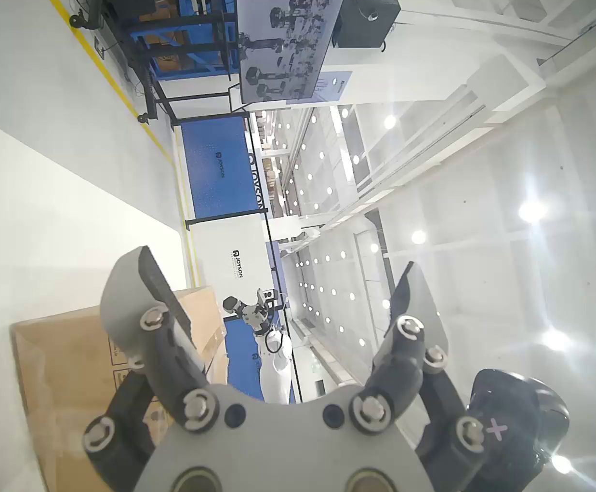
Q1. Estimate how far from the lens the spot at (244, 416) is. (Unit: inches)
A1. 2.4 inches

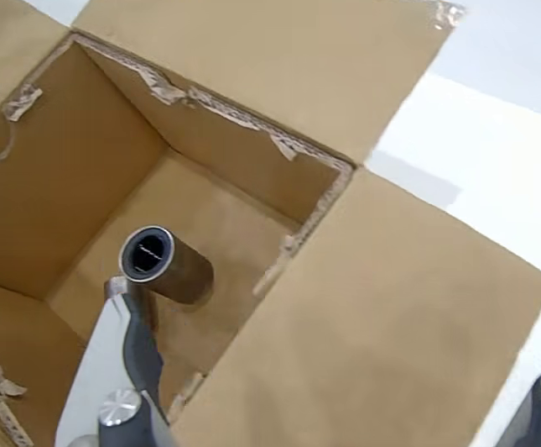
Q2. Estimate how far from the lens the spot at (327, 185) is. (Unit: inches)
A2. 10.3 inches

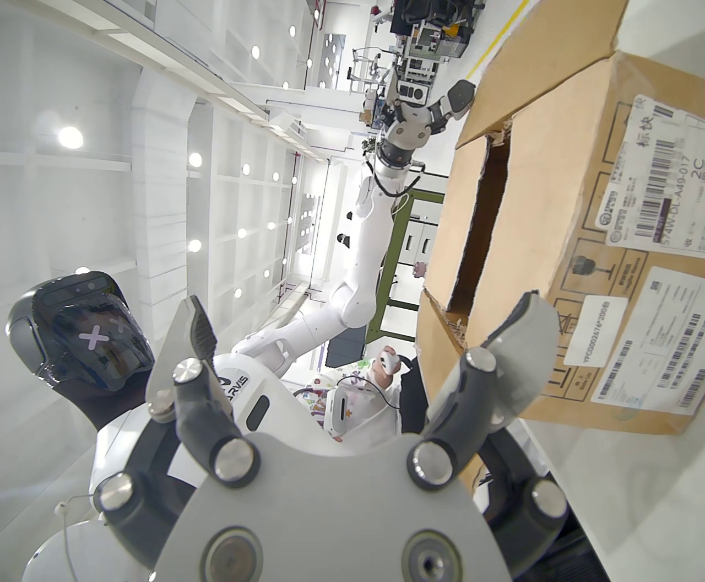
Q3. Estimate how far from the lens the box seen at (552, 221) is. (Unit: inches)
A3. 6.3 inches

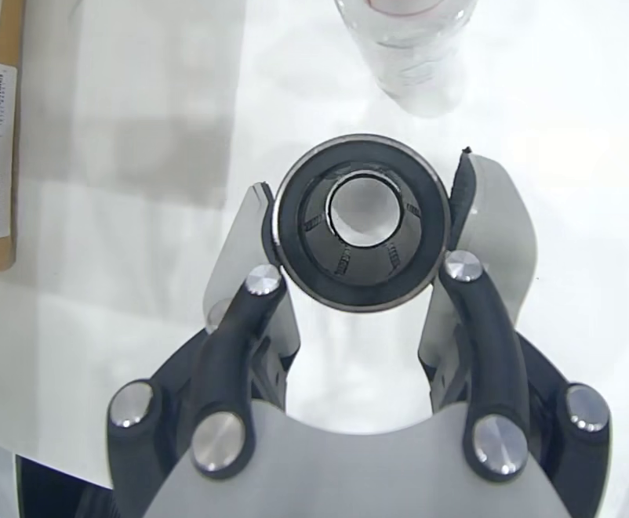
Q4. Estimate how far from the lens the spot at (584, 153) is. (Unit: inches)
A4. 6.1 inches

